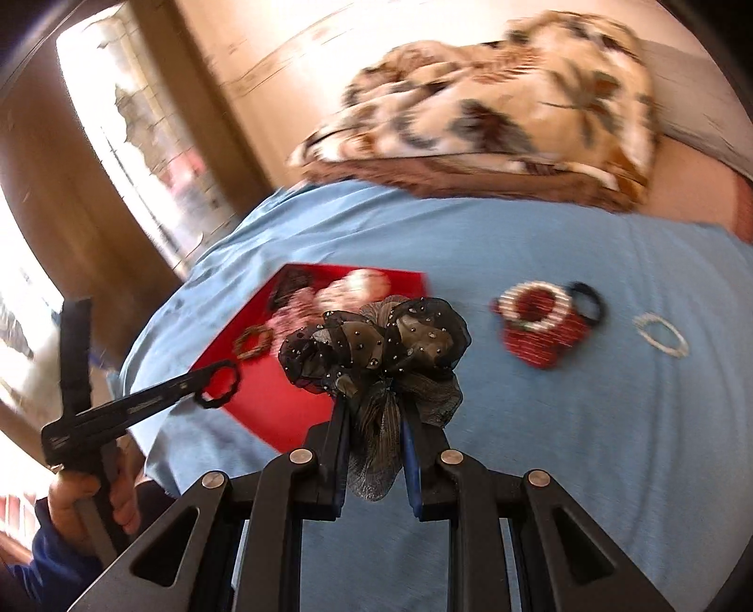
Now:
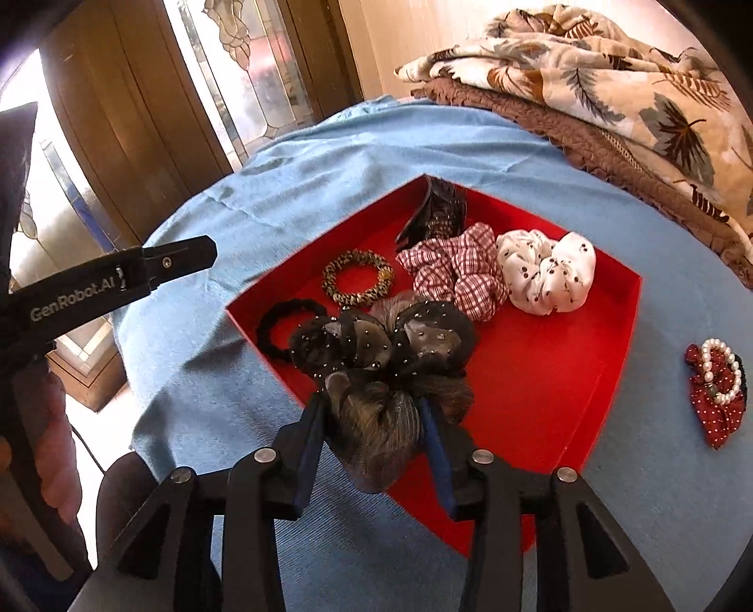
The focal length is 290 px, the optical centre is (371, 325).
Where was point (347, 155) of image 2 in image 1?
[251, 257]
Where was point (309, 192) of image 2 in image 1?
[230, 292]
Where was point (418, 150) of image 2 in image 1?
[296, 238]
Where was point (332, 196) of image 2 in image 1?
[242, 292]
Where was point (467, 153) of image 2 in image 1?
[331, 226]
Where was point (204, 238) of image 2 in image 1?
moved
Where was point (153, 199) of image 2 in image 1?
[125, 315]
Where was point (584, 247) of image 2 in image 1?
[363, 276]
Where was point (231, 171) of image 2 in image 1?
[179, 283]
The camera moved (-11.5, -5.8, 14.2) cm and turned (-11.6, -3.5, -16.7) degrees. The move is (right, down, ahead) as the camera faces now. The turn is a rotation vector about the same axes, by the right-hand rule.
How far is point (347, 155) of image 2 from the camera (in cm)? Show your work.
In image 1: (251, 257)
Lens distortion: too large to triangulate
Estimated depth ≈ 38.4 cm
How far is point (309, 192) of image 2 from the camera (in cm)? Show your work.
In image 1: (230, 292)
Lens distortion: too large to triangulate
Estimated depth ≈ 35.2 cm
